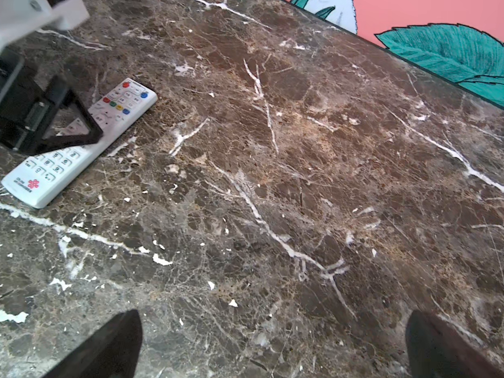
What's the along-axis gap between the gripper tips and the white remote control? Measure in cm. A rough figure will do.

20 centimeters

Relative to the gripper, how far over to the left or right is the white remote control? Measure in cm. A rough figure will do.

left: 24 centimeters

